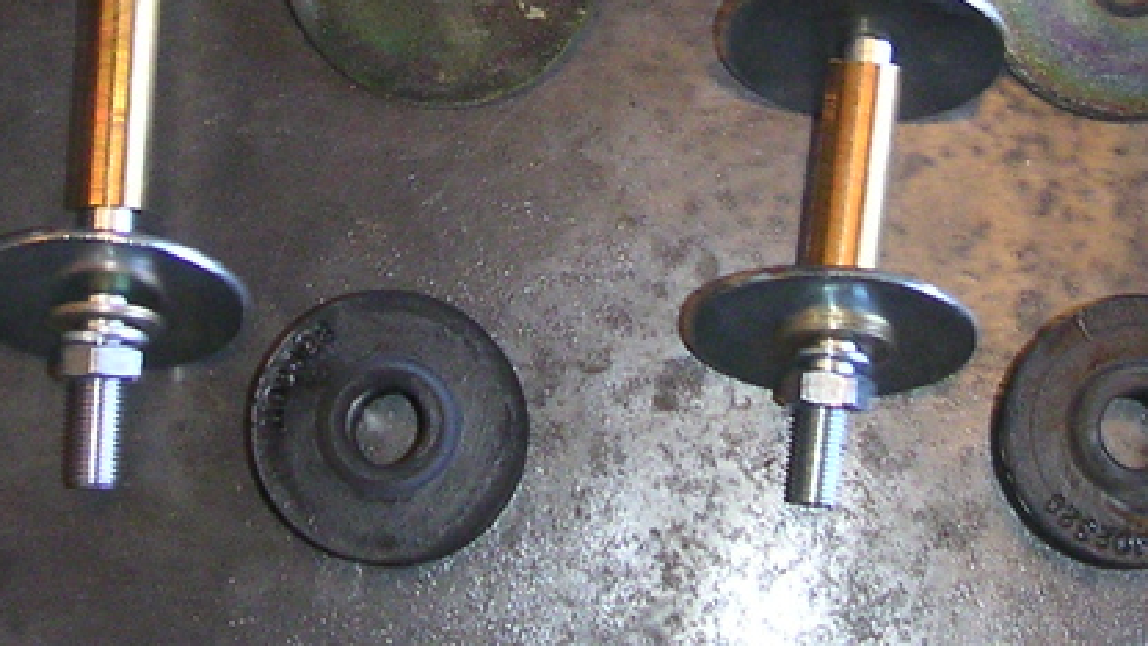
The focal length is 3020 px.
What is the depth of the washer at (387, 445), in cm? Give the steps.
Opposite edges: (247, 427), (527, 427)
True span ≈ 6.3 cm
Span in pixels = 527 - 247 = 280 px
Depth = focal length * true span / span in pixels = 3020 * 6.3 / 280 = 68.0 cm
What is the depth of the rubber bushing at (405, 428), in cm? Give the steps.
Opposite edges: (247, 428), (528, 428)
True span ≈ 6.3 cm
Span in pixels = 528 - 247 = 281 px
Depth = focal length * true span / span in pixels = 3020 * 6.3 / 281 = 67.7 cm
